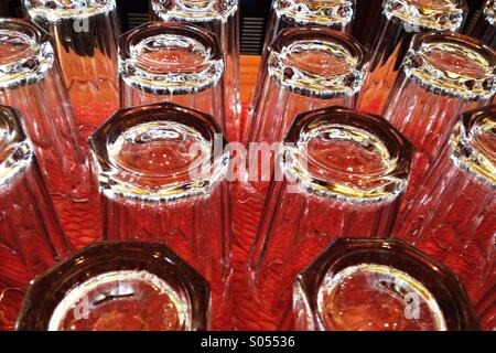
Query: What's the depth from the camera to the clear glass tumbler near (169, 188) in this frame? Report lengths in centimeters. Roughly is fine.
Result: about 36 cm
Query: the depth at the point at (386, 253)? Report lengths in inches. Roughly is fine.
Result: about 13 in
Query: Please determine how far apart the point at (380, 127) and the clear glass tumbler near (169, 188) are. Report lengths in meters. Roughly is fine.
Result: about 0.11 m
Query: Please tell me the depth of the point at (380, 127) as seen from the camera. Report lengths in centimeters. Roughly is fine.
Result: about 41 cm
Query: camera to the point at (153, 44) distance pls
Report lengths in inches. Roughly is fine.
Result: about 19 in
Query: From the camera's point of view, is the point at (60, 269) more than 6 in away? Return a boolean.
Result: true
